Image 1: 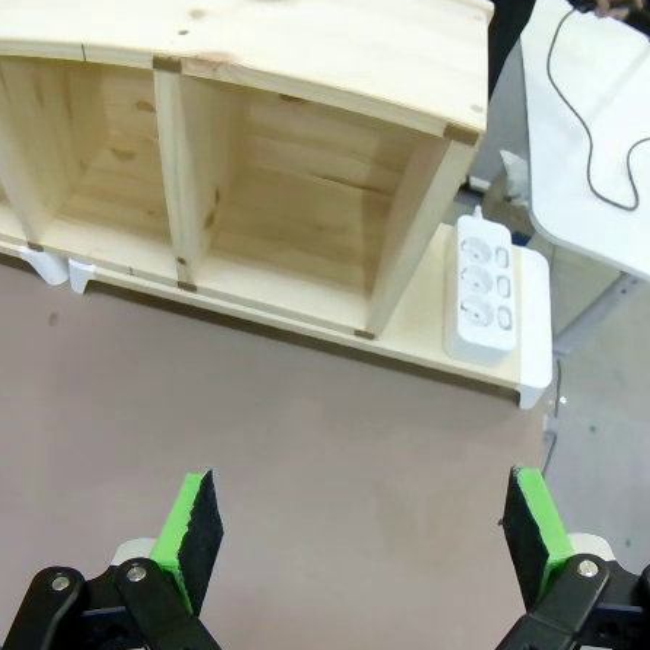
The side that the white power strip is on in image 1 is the right.
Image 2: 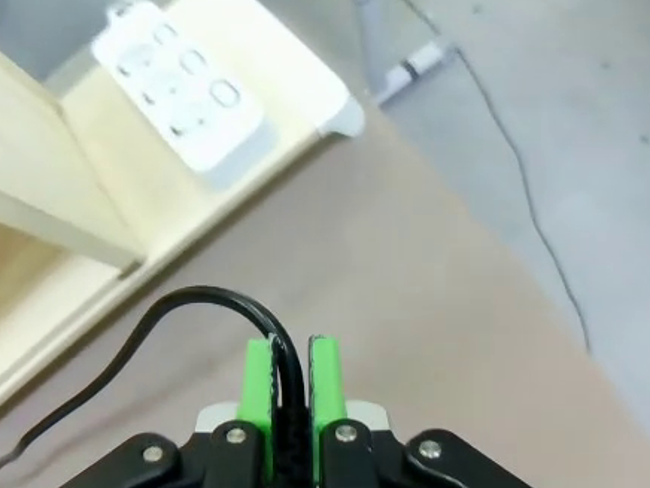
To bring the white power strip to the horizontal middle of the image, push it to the right.
